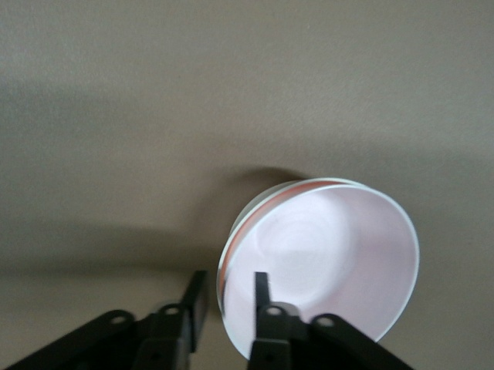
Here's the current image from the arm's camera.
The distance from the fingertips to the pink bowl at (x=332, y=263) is 3.0in.
